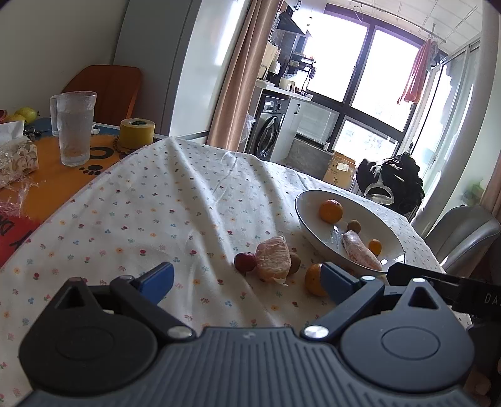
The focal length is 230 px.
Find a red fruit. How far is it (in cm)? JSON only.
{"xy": [244, 261], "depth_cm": 23.9}
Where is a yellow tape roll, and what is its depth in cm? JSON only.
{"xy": [137, 133], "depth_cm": 42.2}
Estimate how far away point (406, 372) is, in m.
0.04
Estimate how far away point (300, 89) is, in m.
2.40
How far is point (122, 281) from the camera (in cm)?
8.4
